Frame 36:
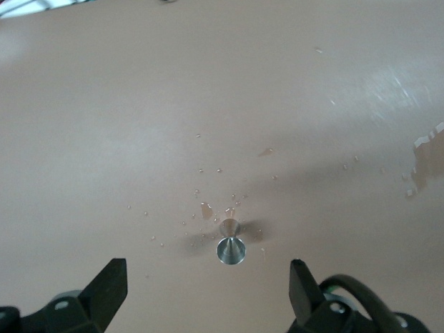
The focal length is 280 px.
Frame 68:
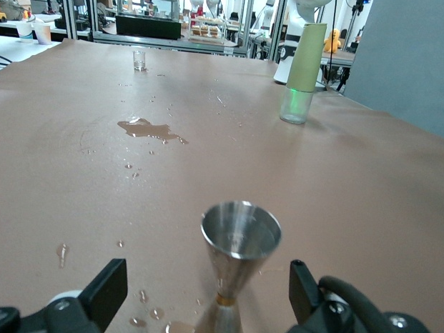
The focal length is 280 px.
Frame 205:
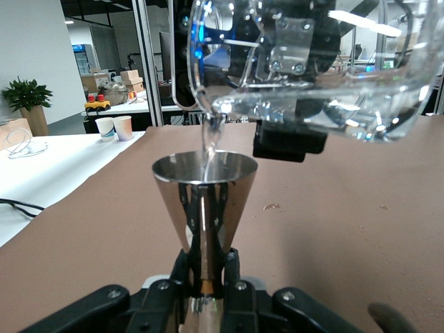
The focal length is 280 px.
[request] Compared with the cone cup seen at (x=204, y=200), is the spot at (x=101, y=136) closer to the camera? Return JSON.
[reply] {"value": false}
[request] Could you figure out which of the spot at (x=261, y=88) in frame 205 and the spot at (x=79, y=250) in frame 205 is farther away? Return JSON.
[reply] {"value": "spot at (x=79, y=250) in frame 205"}
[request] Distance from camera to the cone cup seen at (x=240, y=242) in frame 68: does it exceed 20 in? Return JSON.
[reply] {"value": false}
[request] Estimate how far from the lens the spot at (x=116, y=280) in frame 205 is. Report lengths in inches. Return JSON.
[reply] {"value_in": 15.0}
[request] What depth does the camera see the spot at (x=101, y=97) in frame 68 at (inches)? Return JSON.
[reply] {"value_in": 28.4}
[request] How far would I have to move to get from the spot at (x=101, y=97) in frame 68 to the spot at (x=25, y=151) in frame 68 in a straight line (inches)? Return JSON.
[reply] {"value_in": 12.9}
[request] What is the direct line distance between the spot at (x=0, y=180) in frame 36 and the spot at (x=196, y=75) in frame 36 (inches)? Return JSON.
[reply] {"value_in": 17.4}
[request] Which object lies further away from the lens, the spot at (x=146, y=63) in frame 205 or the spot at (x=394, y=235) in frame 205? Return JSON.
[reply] {"value": "spot at (x=146, y=63) in frame 205"}
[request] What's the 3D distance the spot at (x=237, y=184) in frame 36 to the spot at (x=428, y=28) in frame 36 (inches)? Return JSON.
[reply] {"value_in": 18.7}
